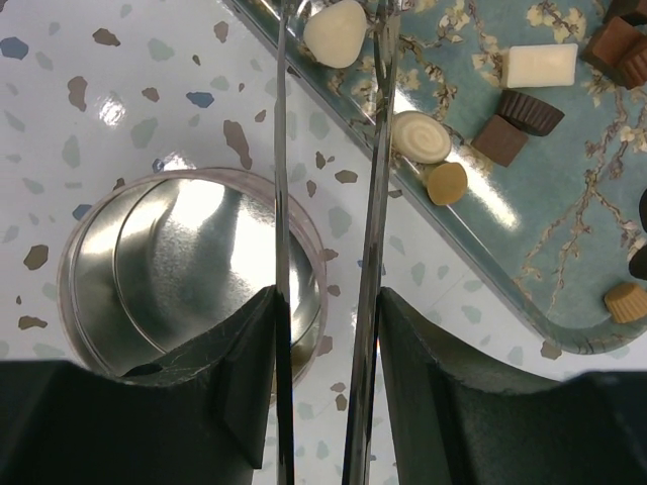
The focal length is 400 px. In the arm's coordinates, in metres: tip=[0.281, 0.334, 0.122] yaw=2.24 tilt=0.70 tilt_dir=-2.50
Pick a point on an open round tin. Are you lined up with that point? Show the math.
Open round tin: pixel (153, 263)
Spot straight below the gripper: (326, 247)
Gap right in the picture ~ -0.111 m
Gap up in the picture ~ -0.009 m
Picture right, in the arm's axes = (cos(yaw), sin(yaw)) = (cos(2.24), sin(2.24)) = (-0.620, 0.784)
Picture up, in the arm's axes = (-sin(yaw), cos(yaw)) = (-0.784, -0.620)
Move = gap right * picture right + gap up * picture up = -0.111 * (-0.620, 0.784) + (-0.009) * (-0.784, -0.620) = (0.076, -0.081) m
Target = tip + move = (0.281, 0.334) + (0.076, -0.081) = (0.357, 0.253) m
Length of the move = sqrt(0.076**2 + (-0.081)**2) = 0.111 m
Lined up (within 0.02 m)? 0.111 >= 0.02, so no
